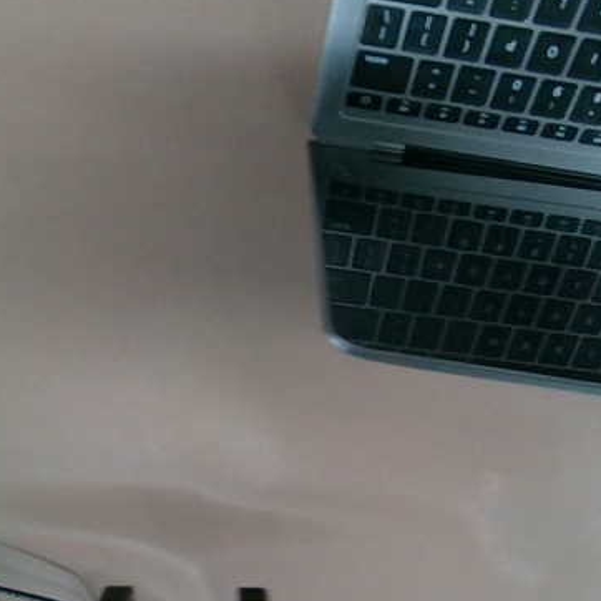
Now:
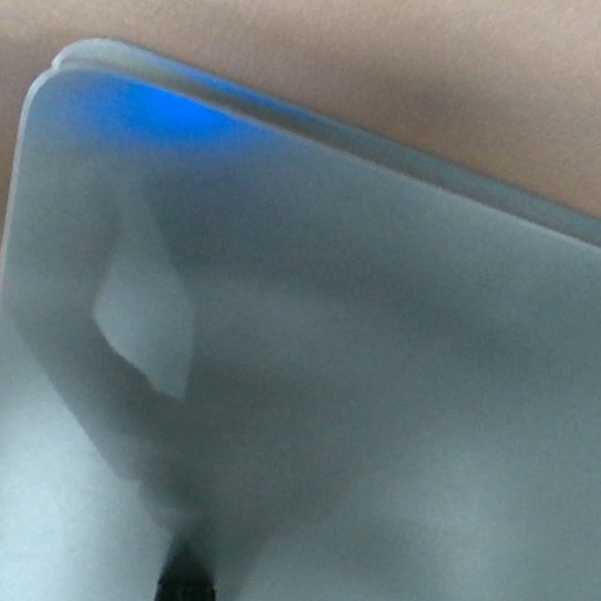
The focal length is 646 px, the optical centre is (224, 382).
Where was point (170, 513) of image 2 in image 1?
out of view
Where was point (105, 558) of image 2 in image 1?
out of view
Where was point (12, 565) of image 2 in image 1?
out of view
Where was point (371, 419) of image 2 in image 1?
out of view
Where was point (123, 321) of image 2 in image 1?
out of view
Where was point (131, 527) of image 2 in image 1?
out of view
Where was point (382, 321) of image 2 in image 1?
out of view
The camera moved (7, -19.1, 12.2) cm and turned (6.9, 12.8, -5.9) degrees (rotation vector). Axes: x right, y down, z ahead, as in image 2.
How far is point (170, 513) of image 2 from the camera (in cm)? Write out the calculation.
In image 1: out of view, so can't triangulate
Depth ≈ 15.1 cm
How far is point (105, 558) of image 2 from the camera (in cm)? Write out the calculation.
In image 1: out of view, so can't triangulate
Depth ≈ 15.9 cm
